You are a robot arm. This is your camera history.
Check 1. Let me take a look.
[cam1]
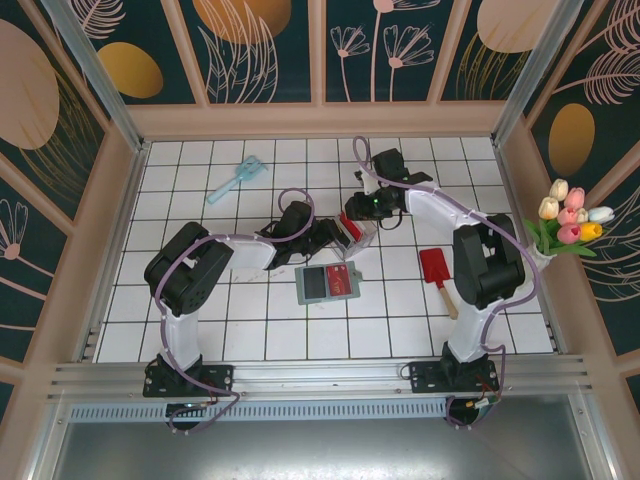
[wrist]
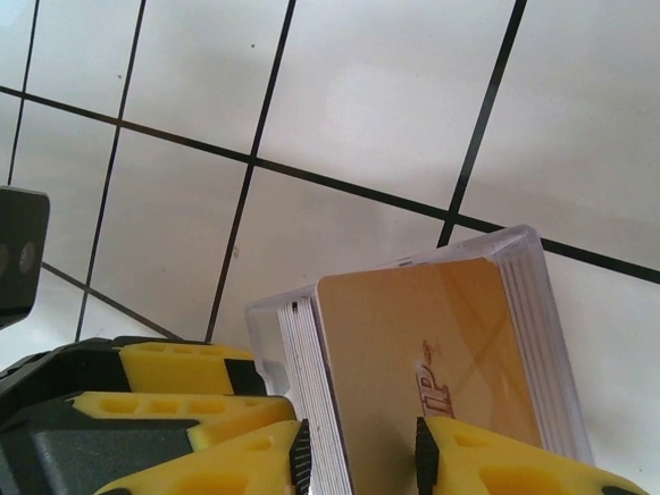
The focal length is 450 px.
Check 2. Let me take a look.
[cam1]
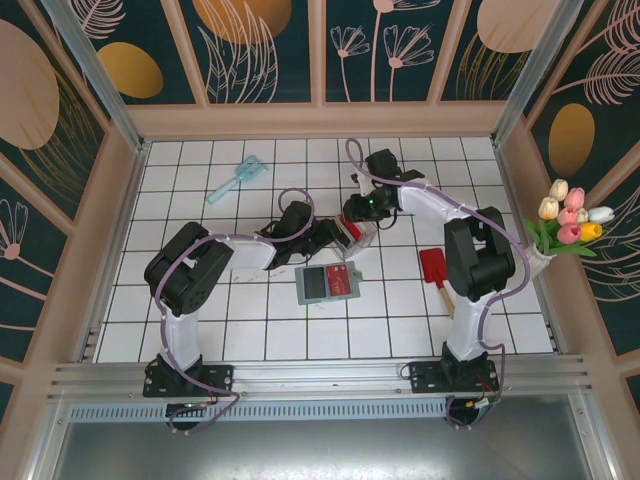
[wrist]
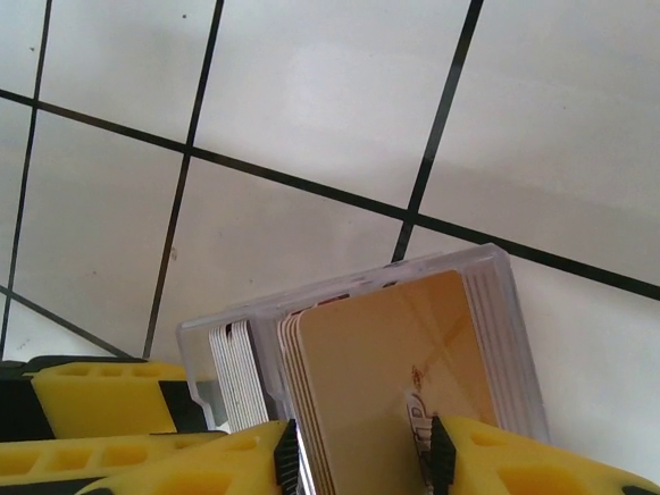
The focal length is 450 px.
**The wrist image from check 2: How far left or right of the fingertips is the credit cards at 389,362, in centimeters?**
0.6cm right.

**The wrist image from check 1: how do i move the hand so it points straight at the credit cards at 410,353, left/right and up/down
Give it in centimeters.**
1.2cm right / 0.7cm up.

